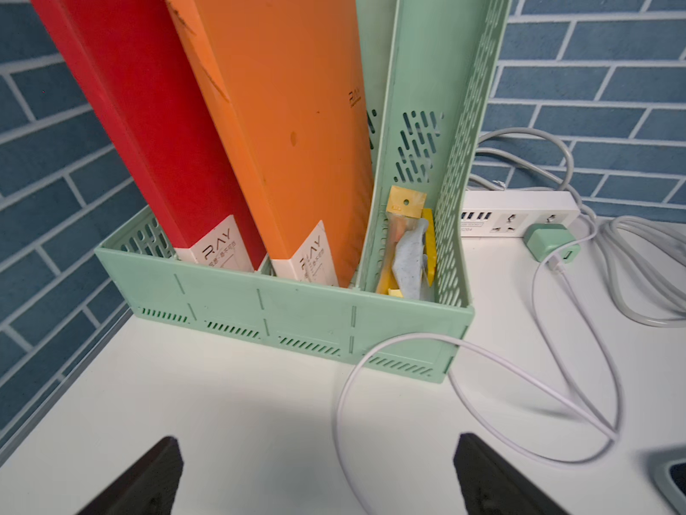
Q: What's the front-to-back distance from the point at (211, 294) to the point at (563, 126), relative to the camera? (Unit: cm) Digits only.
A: 19.9
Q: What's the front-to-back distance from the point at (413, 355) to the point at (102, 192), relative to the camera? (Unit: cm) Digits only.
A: 7.5
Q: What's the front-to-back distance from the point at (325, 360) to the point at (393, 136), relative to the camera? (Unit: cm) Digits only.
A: 12.7
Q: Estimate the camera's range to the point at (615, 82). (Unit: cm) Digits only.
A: 41.0
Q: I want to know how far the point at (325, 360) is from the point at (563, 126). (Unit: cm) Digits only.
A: 45.5
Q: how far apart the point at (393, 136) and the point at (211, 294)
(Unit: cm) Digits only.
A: 29.5
